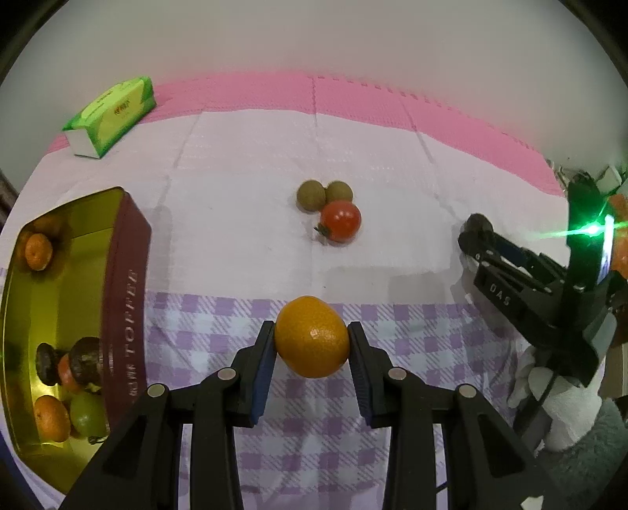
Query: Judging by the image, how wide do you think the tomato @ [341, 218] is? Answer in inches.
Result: 1.2 inches
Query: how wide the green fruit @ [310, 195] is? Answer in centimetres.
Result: 2.3 centimetres
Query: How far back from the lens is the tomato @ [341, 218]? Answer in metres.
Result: 0.170 metres
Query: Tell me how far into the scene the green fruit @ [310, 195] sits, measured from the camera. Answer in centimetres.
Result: 18.5 centimetres
